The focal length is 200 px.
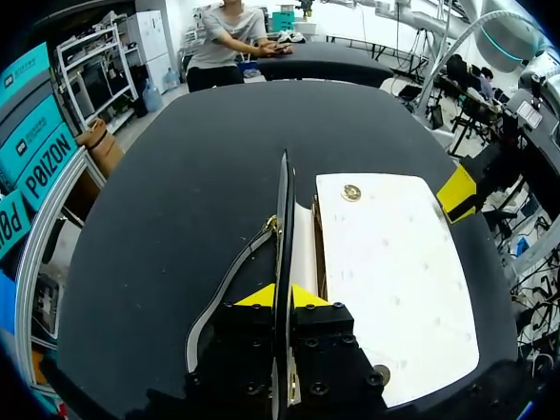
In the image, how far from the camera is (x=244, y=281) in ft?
0.601

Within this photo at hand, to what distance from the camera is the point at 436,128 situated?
124.9 cm

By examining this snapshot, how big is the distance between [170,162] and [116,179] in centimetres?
13.5

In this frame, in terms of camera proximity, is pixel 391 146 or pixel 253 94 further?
pixel 253 94

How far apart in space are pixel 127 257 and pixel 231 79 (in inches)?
58.06

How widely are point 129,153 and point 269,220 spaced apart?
38.1cm

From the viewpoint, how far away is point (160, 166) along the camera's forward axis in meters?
0.304

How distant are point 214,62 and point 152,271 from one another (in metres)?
1.500

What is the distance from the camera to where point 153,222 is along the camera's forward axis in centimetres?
23.1

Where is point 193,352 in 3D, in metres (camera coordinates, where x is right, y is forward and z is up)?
(-0.080, 0.138, -0.130)

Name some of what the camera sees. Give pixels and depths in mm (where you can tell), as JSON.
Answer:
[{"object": "white bag", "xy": [398, 265]}, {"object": "thin strap", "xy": [219, 294], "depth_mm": 174}, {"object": "brass stud", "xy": [350, 190]}]

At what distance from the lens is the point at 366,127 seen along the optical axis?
1.134ft

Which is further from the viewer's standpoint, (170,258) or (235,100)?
(235,100)

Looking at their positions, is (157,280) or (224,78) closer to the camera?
(157,280)

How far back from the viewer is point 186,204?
0.247m

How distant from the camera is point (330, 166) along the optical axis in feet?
0.903

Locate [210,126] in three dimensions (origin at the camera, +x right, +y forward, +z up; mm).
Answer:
(-144, 372, 172)

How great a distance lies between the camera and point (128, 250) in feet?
0.674
